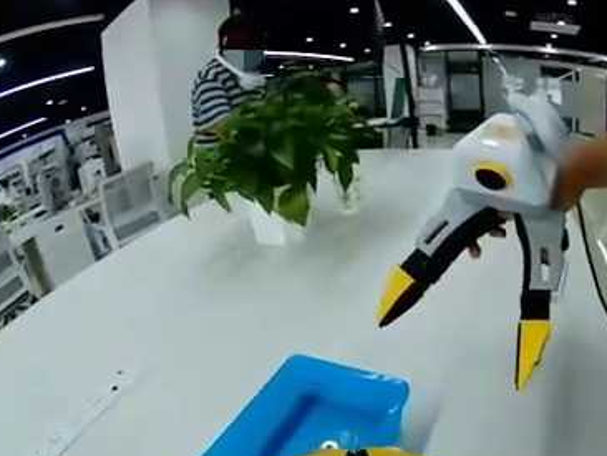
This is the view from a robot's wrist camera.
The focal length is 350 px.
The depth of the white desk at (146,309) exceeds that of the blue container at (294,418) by 28 centimeters.
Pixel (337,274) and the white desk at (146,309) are 35 centimeters apart.
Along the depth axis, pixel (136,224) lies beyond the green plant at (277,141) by 178 centimeters.
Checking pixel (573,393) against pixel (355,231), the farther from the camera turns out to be pixel (355,231).
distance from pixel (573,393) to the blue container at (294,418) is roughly 29 centimeters
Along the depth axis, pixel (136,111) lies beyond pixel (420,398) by 278 centimeters.
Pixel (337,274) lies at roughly 58 centimeters from the camera.
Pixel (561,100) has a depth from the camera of 446 centimeters.
